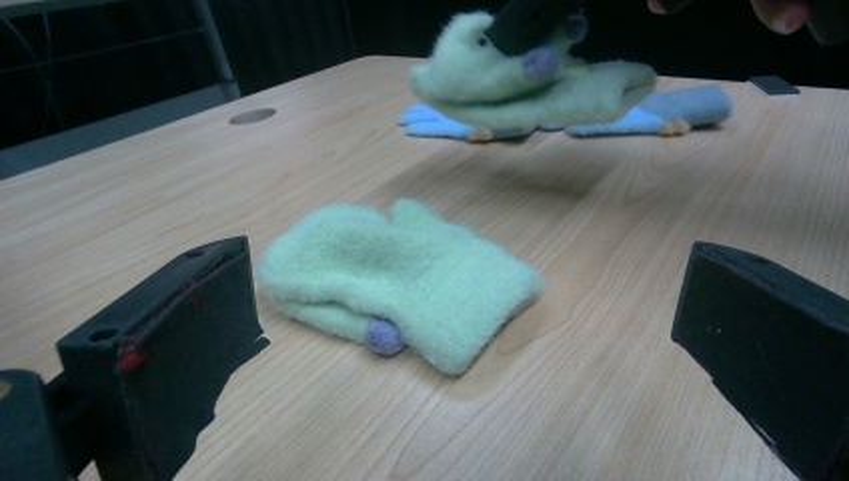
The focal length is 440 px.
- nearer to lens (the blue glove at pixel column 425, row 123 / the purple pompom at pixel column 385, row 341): The purple pompom.
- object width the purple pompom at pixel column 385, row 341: 1.5 cm.
